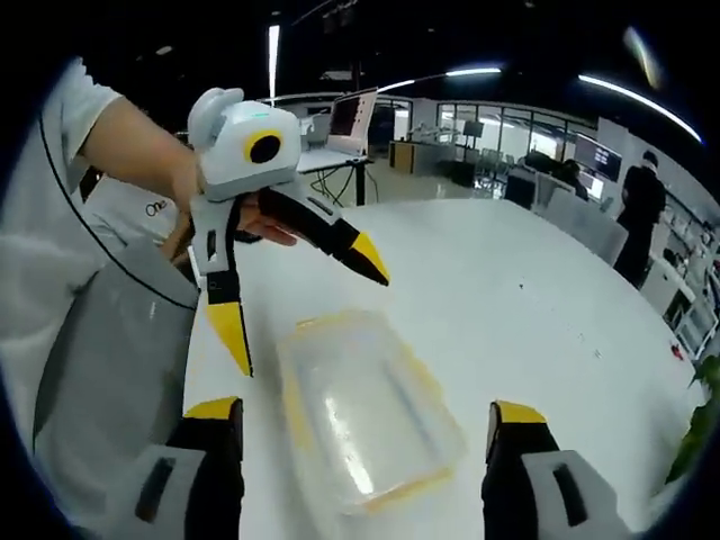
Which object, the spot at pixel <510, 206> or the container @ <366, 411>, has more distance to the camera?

the spot at pixel <510, 206>

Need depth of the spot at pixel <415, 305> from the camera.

14.0 inches

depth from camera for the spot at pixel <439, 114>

211.2 inches

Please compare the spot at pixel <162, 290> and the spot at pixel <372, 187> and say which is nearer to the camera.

the spot at pixel <162, 290>

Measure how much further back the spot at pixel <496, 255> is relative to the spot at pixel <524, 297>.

4.6 inches

